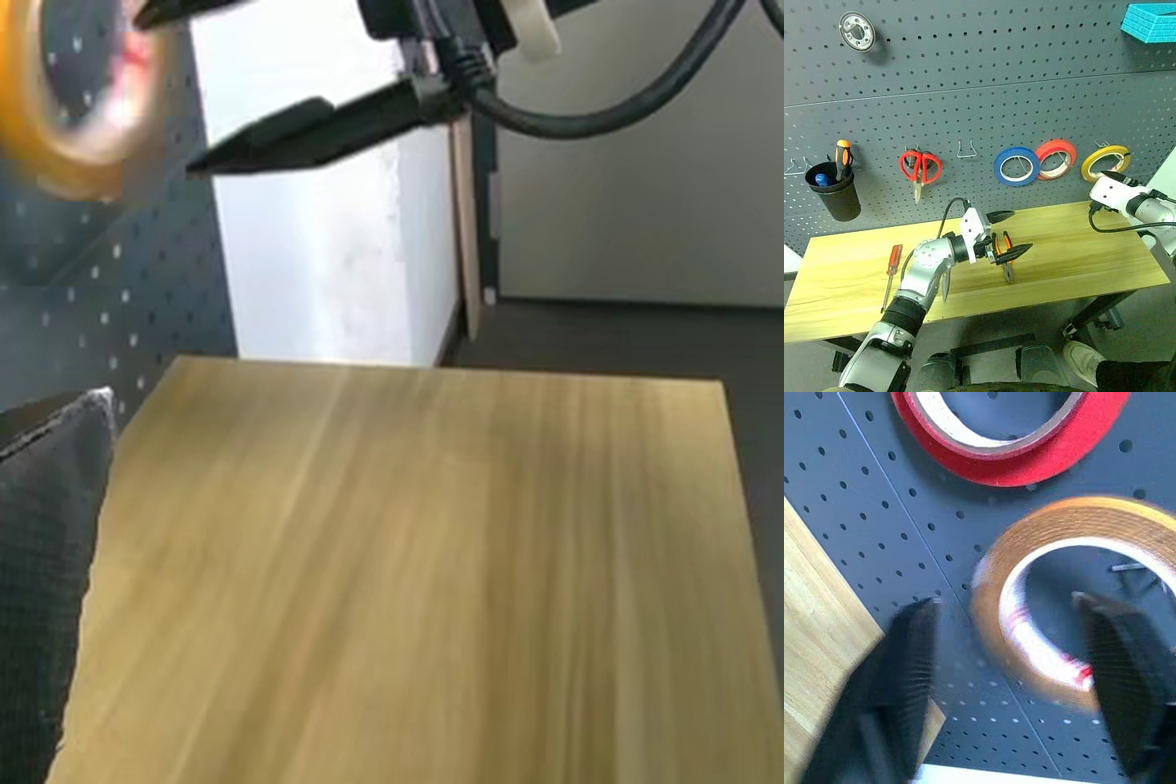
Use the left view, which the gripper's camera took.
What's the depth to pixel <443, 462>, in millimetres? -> The depth is 469 millimetres.
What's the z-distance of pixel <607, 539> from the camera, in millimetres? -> Depth: 419 millimetres.
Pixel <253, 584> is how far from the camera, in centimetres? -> Estimated at 40.2 centimetres.
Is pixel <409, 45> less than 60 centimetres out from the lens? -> yep
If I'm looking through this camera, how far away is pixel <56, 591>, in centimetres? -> Its depth is about 8.6 centimetres.
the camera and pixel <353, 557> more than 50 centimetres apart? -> nope
